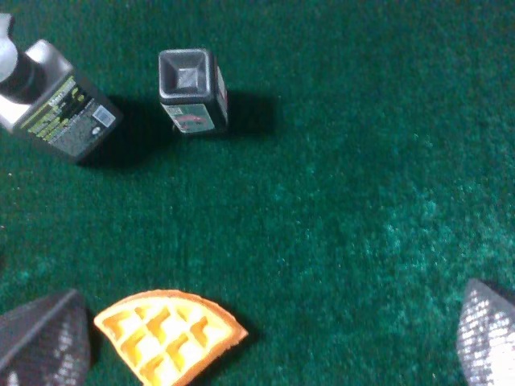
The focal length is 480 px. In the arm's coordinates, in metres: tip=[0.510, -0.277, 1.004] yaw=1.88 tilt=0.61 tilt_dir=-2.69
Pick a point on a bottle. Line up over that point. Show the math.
Bottle: pixel (52, 108)
Going straight down, the gripper lands at: (296, 306)
Gap right in the image: about -0.167 m
Gap up in the image: about 0.141 m
Image right, in the arm's axes = (cos(yaw), sin(yaw)) = (cos(1.88), sin(1.88)) = (-0.304, 0.953)
Image up, in the arm's axes = (-sin(yaw), cos(yaw)) = (-0.953, -0.304)
Move = gap right * image right + gap up * image up = -0.167 * (-0.304, 0.953) + 0.141 * (-0.953, -0.304) = (-0.084, -0.202) m
New position = tip + move = (0.510, -0.277) + (-0.084, -0.202) = (0.426, -0.479) m
Length of the move = sqrt((-0.084)^2 + (-0.202)^2) = 0.219 m
Lined up to begin with (within 0.02 m)? 0.219 >= 0.02, so no
